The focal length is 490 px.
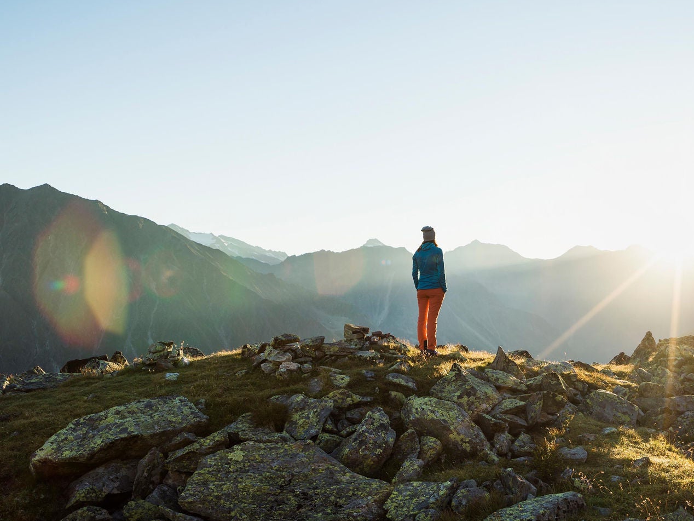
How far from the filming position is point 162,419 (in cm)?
1646

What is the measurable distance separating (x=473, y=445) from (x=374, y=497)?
12.3 ft

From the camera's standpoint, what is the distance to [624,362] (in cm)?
2809

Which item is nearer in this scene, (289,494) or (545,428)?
(289,494)

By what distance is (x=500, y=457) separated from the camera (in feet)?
45.0

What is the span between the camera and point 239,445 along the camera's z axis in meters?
14.6

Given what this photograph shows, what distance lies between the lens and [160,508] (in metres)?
13.3

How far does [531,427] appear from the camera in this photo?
15.3 meters

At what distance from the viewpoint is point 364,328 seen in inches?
995

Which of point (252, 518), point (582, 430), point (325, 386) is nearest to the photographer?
point (252, 518)

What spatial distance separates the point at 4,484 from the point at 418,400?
12.0m

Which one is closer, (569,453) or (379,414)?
(569,453)

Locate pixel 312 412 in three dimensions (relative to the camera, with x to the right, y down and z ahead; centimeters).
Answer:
(-104, 510, 1630)

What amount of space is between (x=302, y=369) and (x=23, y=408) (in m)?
9.97

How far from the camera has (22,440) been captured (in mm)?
16987

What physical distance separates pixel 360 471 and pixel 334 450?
1280 millimetres

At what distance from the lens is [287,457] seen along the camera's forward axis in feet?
46.0

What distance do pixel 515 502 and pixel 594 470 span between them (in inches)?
112

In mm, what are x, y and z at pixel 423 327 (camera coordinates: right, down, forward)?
(3751, 3324, 23002)

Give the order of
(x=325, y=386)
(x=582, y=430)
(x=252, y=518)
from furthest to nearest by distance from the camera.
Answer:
(x=325, y=386) > (x=582, y=430) > (x=252, y=518)

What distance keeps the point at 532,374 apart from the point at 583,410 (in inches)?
116

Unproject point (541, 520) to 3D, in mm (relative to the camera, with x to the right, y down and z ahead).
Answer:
(4087, 5491, 9557)

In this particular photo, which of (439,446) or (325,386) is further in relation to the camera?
(325,386)
